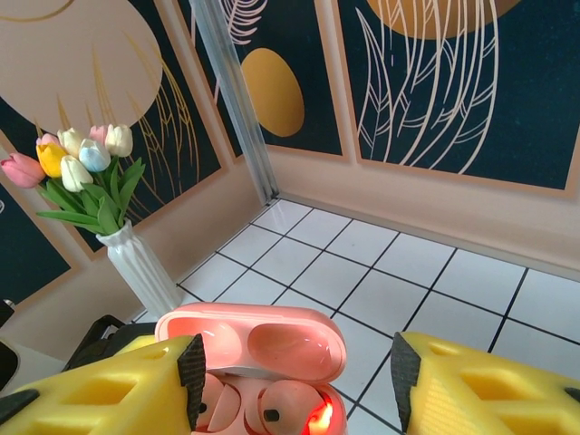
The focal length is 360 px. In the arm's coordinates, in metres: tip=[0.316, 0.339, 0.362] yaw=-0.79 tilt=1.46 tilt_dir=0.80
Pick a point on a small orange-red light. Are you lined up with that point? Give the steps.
Small orange-red light: at (319, 419)
Going straight down, the gripper lands at: (314, 396)
Offset right in the image: about 0.001 m
Offset up in the image: about -0.005 m
Image right, in the arm's axes = (cos(yaw), sin(yaw)) = (cos(-0.79), sin(-0.79)) = (0.704, -0.710)
Image up, in the arm's axes = (-sin(yaw), cos(yaw)) = (0.710, 0.704)
Move = offset right * image right + offset up * image up = 0.001 * (0.704, -0.710) + (-0.005) * (0.710, 0.704) = (-0.003, -0.004) m
Target = tip + move = (0.316, 0.339) + (-0.003, -0.004) = (0.313, 0.335) m
Distance to move = sqrt((-0.003)^2 + (-0.004)^2) = 0.005 m
Lined up (within 0.02 m)? 0.005 < 0.02, so yes
